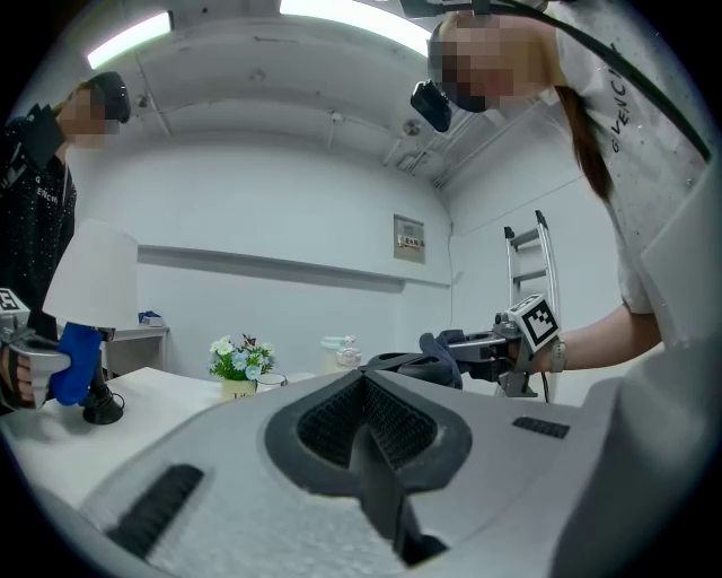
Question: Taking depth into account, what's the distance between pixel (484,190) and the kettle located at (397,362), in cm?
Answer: 256 cm

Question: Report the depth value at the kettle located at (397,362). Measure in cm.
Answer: 15 cm

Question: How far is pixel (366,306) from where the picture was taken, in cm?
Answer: 180 cm

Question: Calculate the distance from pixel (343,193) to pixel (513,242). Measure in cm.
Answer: 186 cm

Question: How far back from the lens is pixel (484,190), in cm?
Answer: 172 cm

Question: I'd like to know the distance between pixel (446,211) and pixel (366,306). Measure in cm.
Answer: 198 cm

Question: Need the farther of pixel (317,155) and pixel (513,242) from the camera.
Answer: pixel (317,155)

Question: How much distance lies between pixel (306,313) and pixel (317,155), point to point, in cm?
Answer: 185 cm

